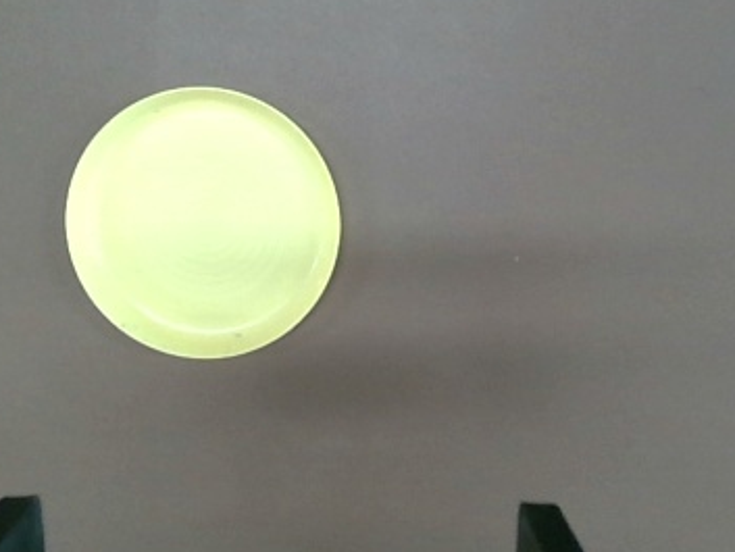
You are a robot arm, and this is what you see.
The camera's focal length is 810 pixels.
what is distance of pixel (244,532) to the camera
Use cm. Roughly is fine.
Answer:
60 cm
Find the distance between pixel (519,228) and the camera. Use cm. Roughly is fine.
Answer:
56 cm
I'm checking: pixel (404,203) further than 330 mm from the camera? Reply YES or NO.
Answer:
YES
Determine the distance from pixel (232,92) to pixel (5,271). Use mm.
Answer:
205 mm
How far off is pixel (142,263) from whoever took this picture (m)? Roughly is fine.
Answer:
0.56 m
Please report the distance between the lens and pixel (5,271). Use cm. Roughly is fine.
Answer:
56 cm
